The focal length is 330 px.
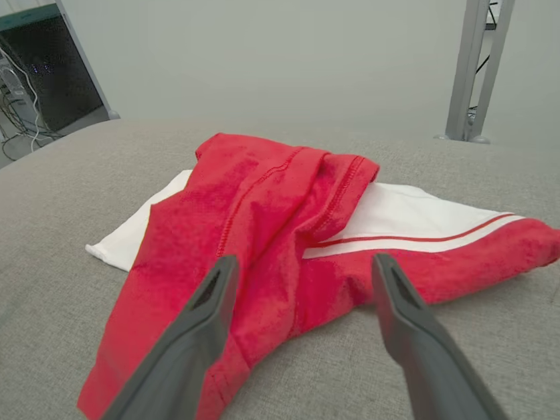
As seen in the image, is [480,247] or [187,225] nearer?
[480,247]

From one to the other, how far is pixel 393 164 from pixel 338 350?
22.2cm

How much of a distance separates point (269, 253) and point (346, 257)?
48 mm

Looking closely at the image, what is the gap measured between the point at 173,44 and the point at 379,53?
1.639 feet

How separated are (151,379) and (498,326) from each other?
0.194 metres

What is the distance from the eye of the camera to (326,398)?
167 mm

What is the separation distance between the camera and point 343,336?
191mm

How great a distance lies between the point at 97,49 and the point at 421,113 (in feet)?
2.894

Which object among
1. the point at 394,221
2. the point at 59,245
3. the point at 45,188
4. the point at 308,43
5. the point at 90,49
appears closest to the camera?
the point at 394,221

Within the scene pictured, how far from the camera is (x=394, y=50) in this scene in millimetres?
617

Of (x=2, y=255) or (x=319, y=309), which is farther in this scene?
(x=2, y=255)

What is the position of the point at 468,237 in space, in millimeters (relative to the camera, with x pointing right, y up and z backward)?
(116, -17, -197)

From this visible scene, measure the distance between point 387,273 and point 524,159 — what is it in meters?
0.339

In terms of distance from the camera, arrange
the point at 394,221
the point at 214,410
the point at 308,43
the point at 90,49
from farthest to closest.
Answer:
1. the point at 90,49
2. the point at 308,43
3. the point at 394,221
4. the point at 214,410

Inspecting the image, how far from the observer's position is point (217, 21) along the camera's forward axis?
2.468ft

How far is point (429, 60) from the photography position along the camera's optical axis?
600mm

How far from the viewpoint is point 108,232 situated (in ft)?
1.026

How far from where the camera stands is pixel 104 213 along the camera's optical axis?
0.341 m

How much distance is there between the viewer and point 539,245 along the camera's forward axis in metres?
0.165

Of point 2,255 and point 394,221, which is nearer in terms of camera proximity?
point 394,221

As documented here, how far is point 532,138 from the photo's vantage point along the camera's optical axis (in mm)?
592

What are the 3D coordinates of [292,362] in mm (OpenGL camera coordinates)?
(7, -88, -185)

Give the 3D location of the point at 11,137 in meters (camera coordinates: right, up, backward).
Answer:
(-1.378, 0.371, -1.779)
